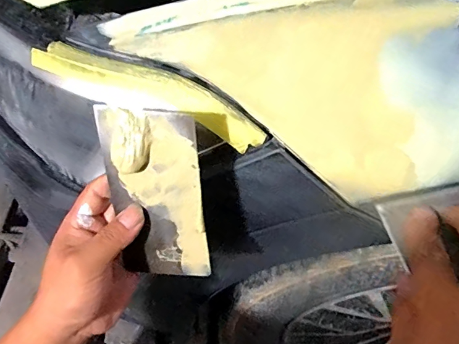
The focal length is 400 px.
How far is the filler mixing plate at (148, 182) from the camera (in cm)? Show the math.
Opposite edges: (143, 110), (160, 274)
True size ≈ 12.6 cm
Size in pixels = √((160 − 143)² + (274 − 110)²) = 165 px
Distance = focal length × true size ÷ size in pixels = 400 × 12.6 ÷ 165 = 30.5 cm
